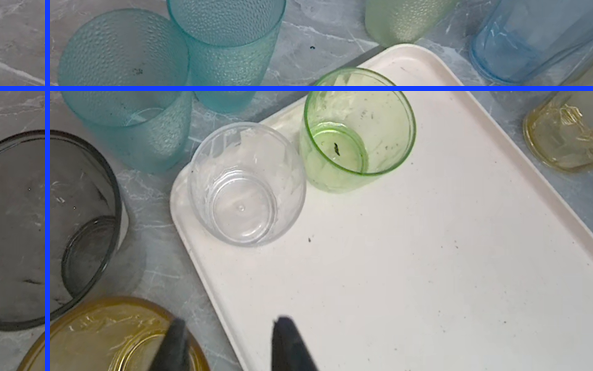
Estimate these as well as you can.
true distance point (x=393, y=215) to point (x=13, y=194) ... 10.6 inches.
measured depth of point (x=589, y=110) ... 12.8 inches.
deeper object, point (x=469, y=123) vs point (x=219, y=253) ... Point (x=469, y=123).
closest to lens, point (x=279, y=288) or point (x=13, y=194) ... Point (x=13, y=194).
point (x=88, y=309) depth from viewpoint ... 6.9 inches.
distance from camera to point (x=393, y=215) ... 13.9 inches.
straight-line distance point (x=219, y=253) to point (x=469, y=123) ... 9.5 inches.
